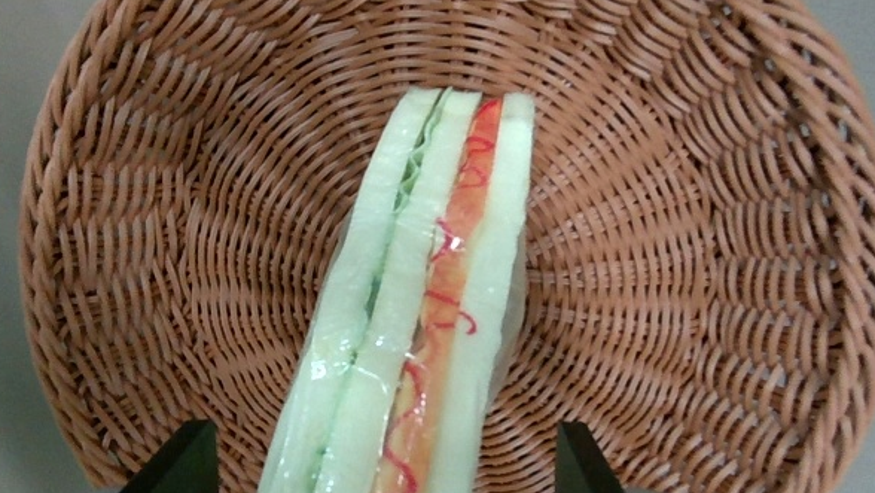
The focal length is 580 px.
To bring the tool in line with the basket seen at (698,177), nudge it right.
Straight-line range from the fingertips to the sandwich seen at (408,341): 3.3 centimeters.
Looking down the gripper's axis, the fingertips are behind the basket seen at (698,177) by 6.3 centimeters.
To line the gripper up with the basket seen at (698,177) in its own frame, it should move 11.1 centimeters right and 6.8 centimeters up.
